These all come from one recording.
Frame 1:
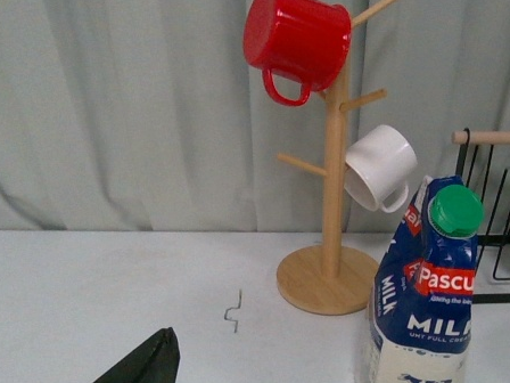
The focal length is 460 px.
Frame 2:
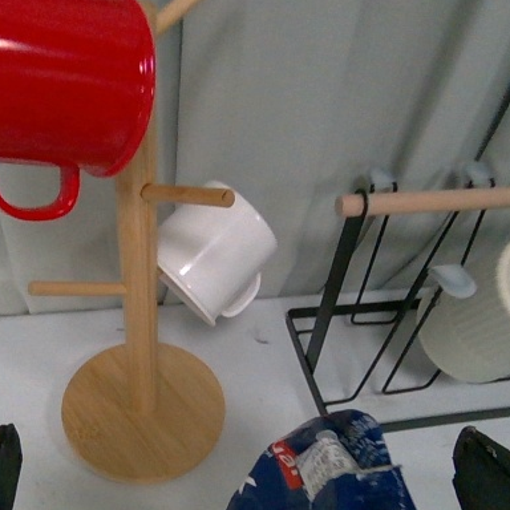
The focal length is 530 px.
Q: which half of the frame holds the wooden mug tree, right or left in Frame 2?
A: left
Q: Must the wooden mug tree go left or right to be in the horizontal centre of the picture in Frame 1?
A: left
